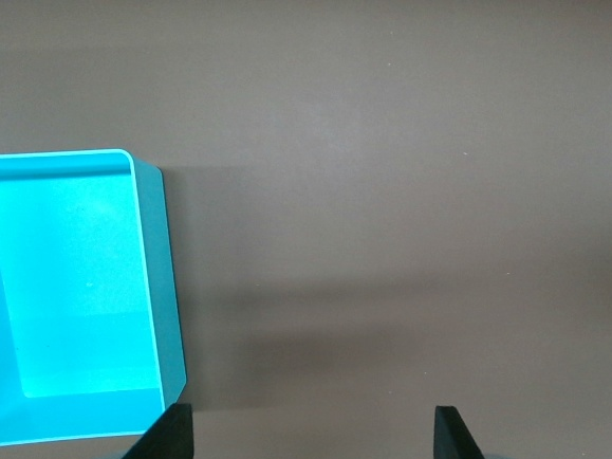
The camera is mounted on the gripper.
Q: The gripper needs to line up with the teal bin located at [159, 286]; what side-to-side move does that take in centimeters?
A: 20.1 cm left
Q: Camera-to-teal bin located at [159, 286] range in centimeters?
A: 47.2 cm
